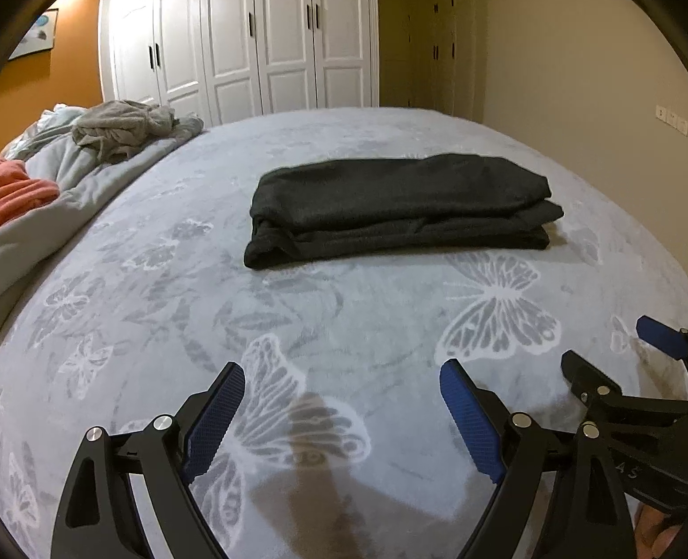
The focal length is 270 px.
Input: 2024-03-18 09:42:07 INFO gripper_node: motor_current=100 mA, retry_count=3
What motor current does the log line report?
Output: 100 mA
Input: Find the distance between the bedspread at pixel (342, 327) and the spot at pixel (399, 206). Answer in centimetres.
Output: 11.8
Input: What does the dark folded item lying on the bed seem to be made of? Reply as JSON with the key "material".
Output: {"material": "fabric"}
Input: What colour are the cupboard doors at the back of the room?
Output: White
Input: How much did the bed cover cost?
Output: Can't tell from the photo
